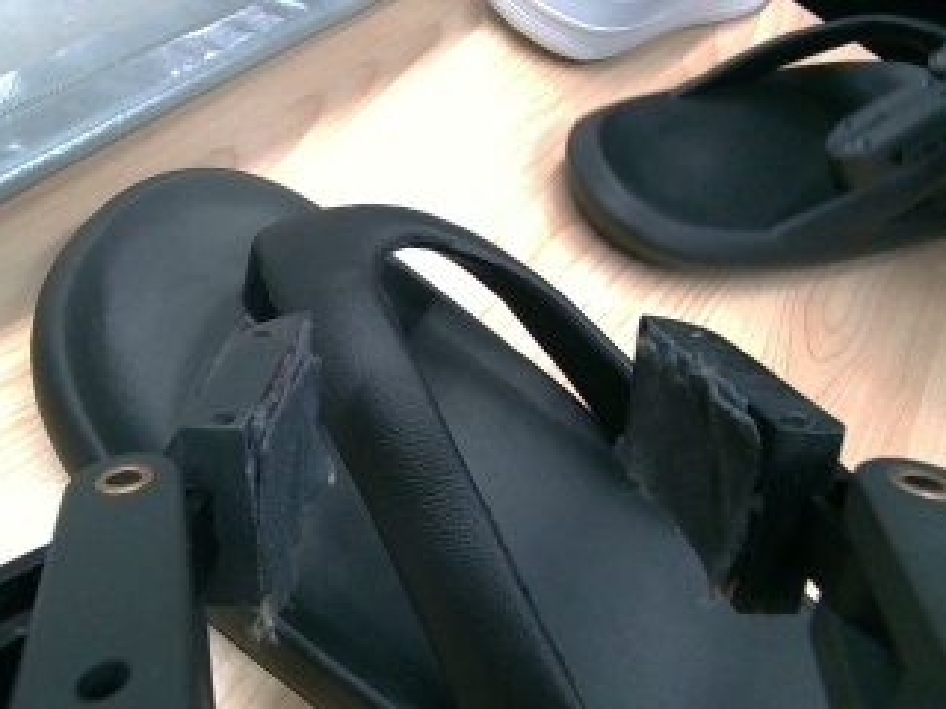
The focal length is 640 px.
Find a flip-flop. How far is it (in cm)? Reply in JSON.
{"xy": [492, 583], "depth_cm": 9.6}
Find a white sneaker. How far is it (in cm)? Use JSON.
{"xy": [586, 31], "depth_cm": 29.9}
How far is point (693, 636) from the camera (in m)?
0.18
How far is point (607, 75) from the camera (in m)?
0.32
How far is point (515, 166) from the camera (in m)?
0.27
